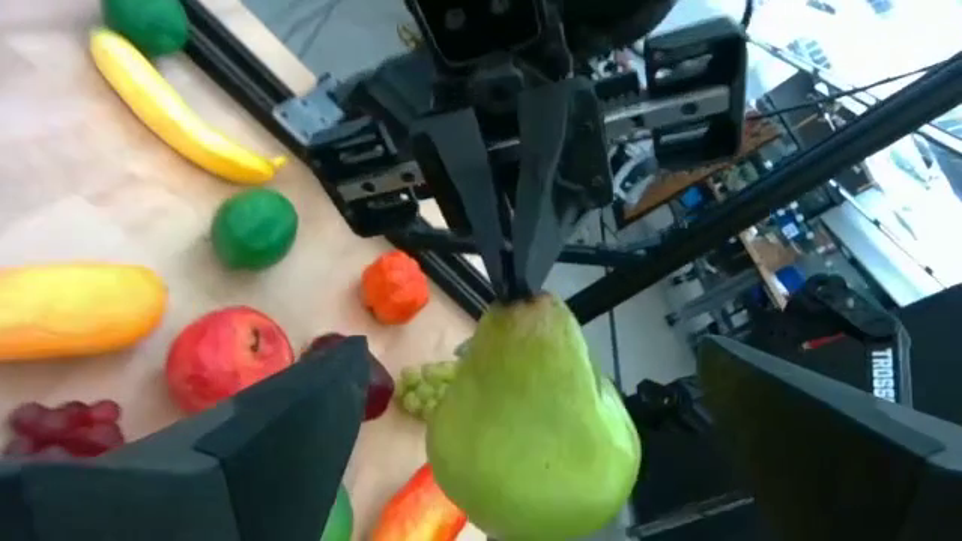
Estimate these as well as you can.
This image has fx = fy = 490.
- Gripper-to-pear alignment offset, please. Report lengths in cm.
- 0.5 centimeters to the right / 4.5 centimeters down
- how much further does the gripper need to advance to be level with the pear
Report lengths in cm.
- 3.1 centimeters
- How far are the fingers' ends from the red apple at pixel (232, 350), in cm?
- 27.2 centimeters
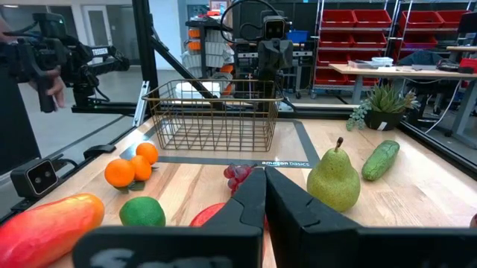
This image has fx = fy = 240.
- Gripper-to-green pear alignment offset, please. Report lengths in cm.
- 11.5 centimeters to the right / 12.0 centimeters down
- how much further does the gripper need to advance to be level with the green cucumber
Report lengths in cm.
- 29.0 centimeters
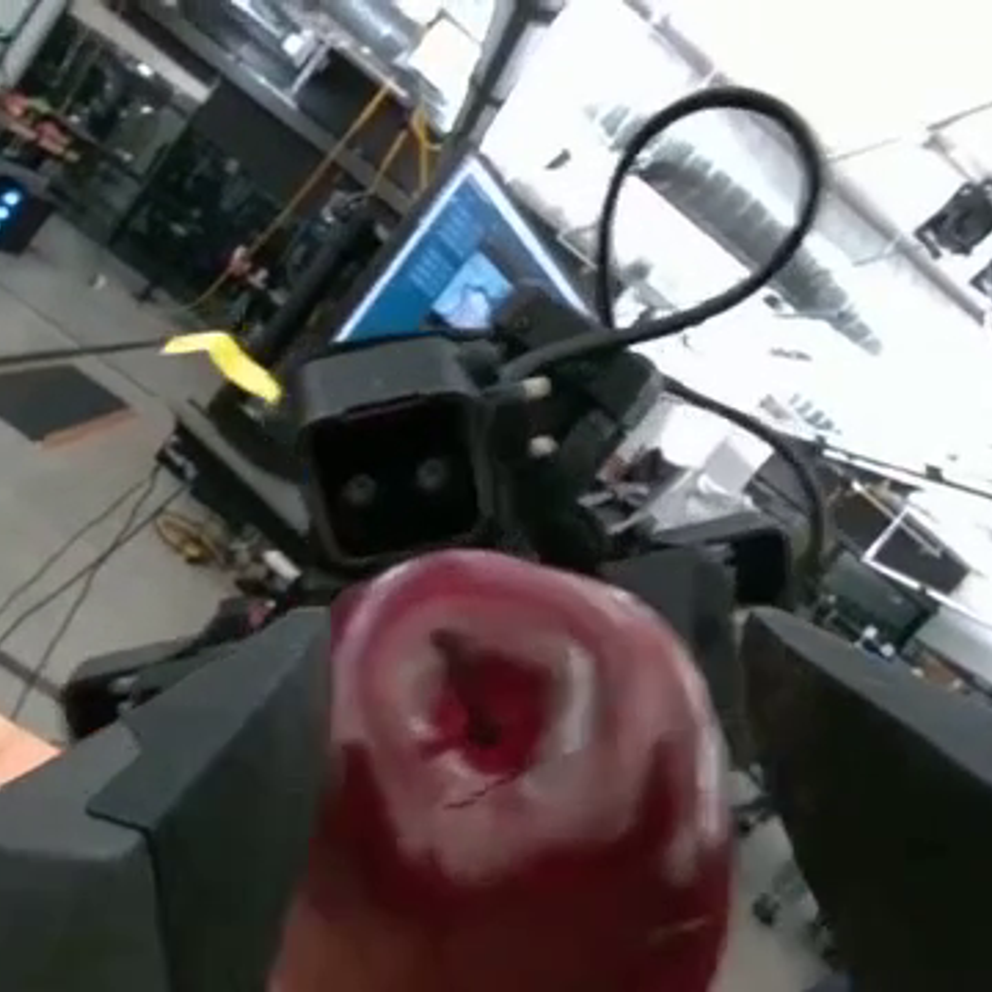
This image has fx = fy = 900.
- Gripper-to-red apple alignment offset, please. Report lengths in cm.
- 0.1 centimeters to the left / 2.0 centimeters down
